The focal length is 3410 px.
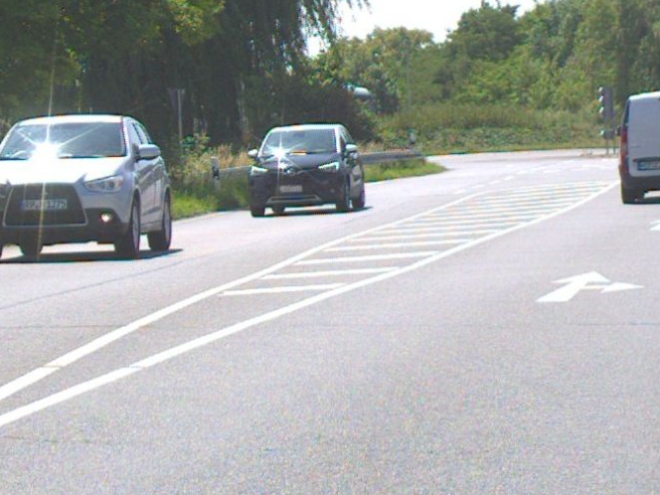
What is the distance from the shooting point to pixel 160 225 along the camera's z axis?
122ft

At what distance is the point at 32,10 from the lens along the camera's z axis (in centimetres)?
7206

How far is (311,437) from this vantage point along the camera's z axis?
49.7 feet

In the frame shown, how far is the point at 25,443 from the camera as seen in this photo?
48.9 feet

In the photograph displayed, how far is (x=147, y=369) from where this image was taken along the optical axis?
744 inches

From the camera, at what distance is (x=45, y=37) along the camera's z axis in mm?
67052
